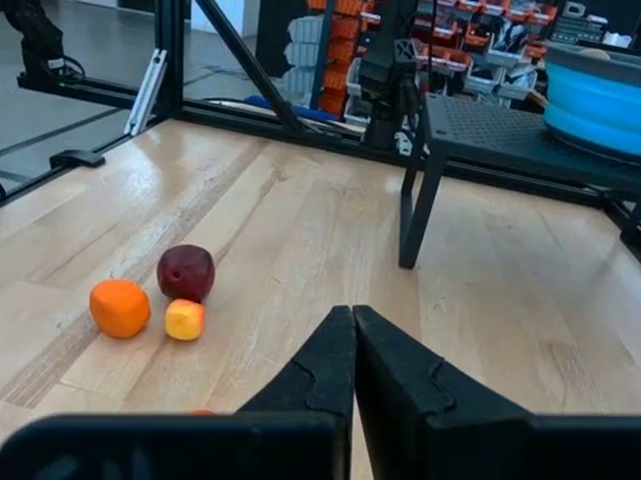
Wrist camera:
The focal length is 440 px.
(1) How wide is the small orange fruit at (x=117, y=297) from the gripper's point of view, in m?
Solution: 0.039 meters
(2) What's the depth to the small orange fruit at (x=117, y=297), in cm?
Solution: 30.3 centimeters
